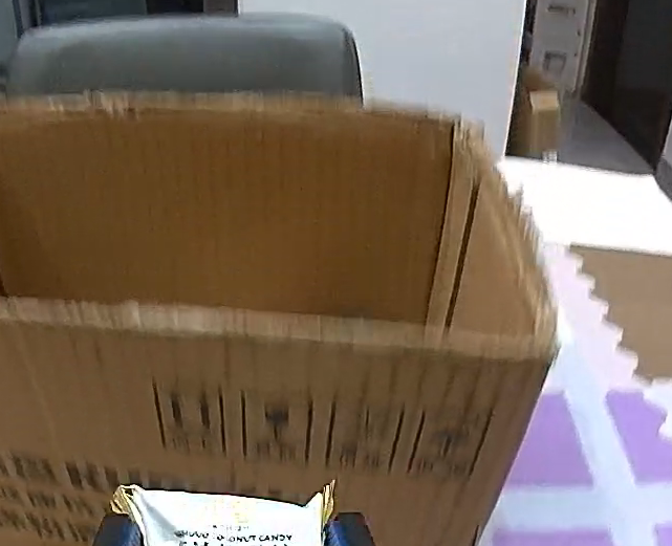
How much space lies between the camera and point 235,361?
0.470ft

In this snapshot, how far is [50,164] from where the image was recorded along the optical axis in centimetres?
27.5

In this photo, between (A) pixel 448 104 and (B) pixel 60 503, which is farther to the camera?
(A) pixel 448 104

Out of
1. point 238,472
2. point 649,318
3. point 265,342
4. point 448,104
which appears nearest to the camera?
point 265,342

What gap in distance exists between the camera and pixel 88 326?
0.139 meters

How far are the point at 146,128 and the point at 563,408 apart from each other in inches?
10.24

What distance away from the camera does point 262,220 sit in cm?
28.9

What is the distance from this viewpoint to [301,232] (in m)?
0.291

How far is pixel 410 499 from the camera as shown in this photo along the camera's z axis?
0.169 meters

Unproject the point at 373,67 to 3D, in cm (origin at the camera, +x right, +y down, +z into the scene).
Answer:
(8.9, -43.7, 132.9)

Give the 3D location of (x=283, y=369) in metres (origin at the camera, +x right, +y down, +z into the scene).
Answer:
(-0.012, 0.022, 0.144)

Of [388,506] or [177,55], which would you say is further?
[177,55]

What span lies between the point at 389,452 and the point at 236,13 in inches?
49.25

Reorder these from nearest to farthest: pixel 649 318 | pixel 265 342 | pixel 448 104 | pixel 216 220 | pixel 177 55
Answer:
1. pixel 265 342
2. pixel 216 220
3. pixel 649 318
4. pixel 177 55
5. pixel 448 104

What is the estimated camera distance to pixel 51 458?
16.9cm

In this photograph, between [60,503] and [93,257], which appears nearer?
[60,503]

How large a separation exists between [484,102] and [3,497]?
135.0 centimetres

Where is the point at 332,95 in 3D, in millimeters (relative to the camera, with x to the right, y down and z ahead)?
(0, -176, 628)

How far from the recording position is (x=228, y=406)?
0.497ft

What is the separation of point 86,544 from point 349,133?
189 millimetres

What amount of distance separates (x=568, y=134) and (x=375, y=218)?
289.9 cm

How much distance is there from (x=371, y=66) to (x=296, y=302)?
3.656ft

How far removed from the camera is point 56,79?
0.610m
